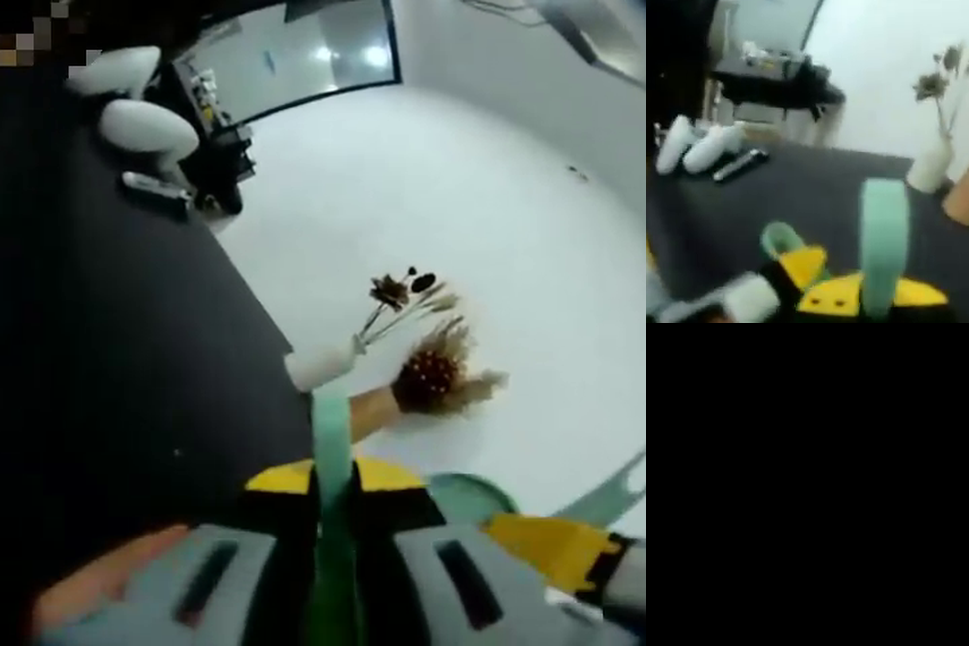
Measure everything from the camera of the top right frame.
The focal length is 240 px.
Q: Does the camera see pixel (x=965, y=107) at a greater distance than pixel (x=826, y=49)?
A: no
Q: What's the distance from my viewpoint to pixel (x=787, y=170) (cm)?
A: 41.2
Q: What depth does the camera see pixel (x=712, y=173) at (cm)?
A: 35.2
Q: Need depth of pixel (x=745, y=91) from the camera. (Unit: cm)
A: 105.3
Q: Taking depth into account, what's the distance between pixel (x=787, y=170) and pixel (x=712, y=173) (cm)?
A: 13.0
